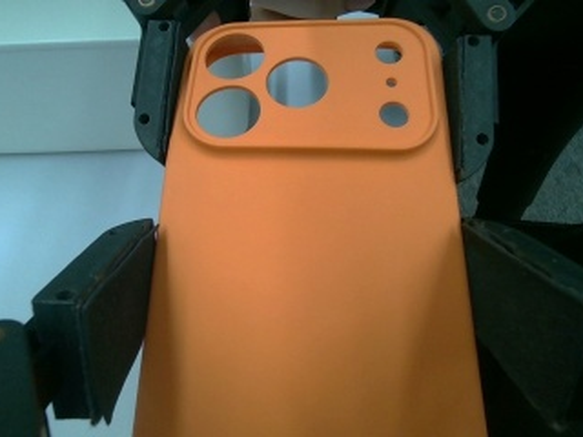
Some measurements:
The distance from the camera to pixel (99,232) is 248 mm.
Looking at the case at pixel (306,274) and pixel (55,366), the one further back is the case at pixel (306,274).
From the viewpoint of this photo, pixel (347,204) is 95 mm away.
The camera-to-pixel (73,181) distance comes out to 270 mm.
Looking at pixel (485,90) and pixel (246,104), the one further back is pixel (246,104).
